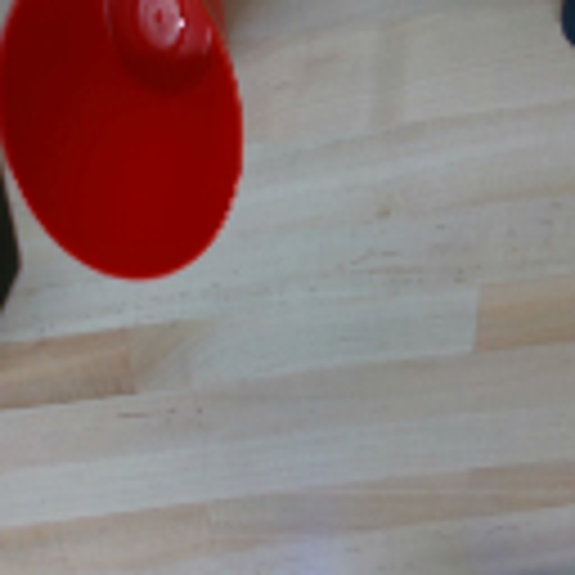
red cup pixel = <119, 141>
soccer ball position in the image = No soccer ball in view
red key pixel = Not in view
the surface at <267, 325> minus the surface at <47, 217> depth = 115 millimeters
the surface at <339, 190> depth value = 279 millimeters
